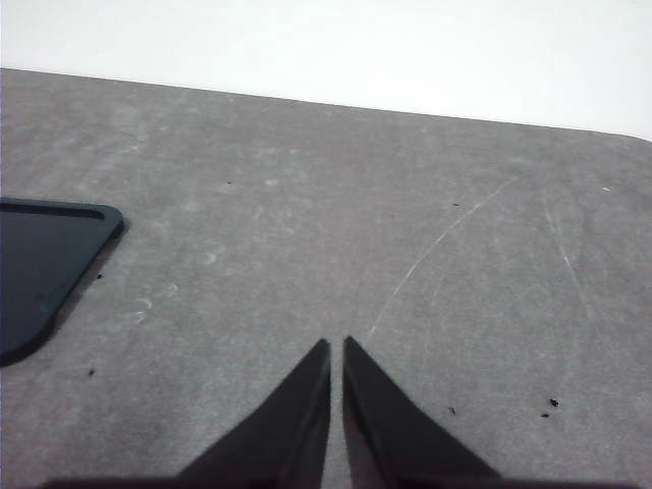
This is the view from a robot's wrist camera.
Q: Which is closer to the camera if you compare the surface at 427,456 and the surface at 35,41?
A: the surface at 427,456
Q: i need the depth for the surface at 2,319
A: 26.5 centimetres
Q: How long would a straight line from the surface at 496,99 to the surface at 35,41 be?
A: 67.2 centimetres
